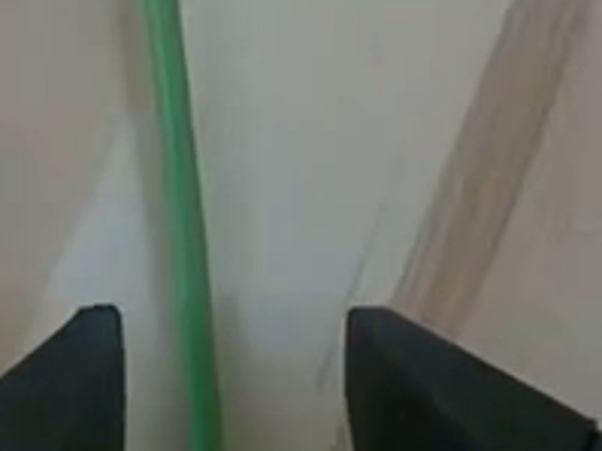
Estimate, in the real 3D scene, the distance from the spot at pixel (567, 264) to the spot at pixel (219, 113). Answer in a sentence.
Answer: A string stretched from the spot at pixel (567, 264) to the spot at pixel (219, 113) would measure 5.6 centimetres.
Which of these two is further from the camera: the spot at pixel (107, 177), the spot at pixel (449, 68)? Answer in a sentence.
Answer: Given the spot at pixel (107, 177) and the spot at pixel (449, 68), the farther one from the lens is the spot at pixel (449, 68).
Report the depth value at the spot at pixel (346, 86). Answer in a sentence.
Answer: The spot at pixel (346, 86) sits 13.8 centimetres from the camera.
Camera-to-spot at pixel (219, 113) range? Answer in a sentence.
Answer: The distance from the camera to the spot at pixel (219, 113) is 13.1 centimetres.
